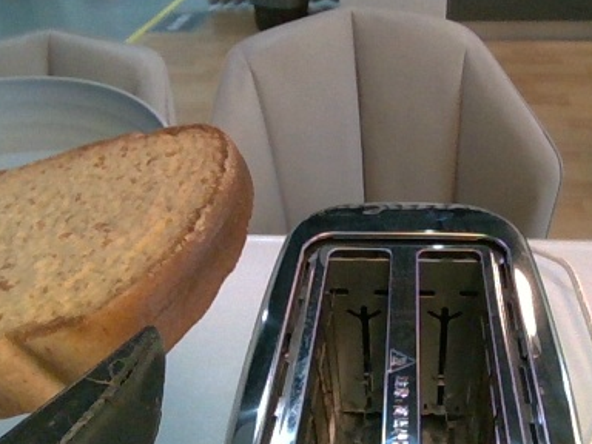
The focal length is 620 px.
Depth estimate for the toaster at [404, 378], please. approx. 28.0 centimeters
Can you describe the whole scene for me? A slice of brown bread is on the left, near a dark gripper finger, and a shiny two-slot toaster with empty slots stands on a white table to the right. Behind the table are padded beige-grey chairs on a wood-look floor, and part of a rounded pale object shows at the left.
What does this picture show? It shows a slice of bread beside a shiny toaster on a white table, with padded chairs behind it.
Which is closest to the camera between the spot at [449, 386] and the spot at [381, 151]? the spot at [449, 386]
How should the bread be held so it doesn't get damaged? Grip it gently but firmly, since squeezing too hard could crush or tear it.
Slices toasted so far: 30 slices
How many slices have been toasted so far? 30 slices
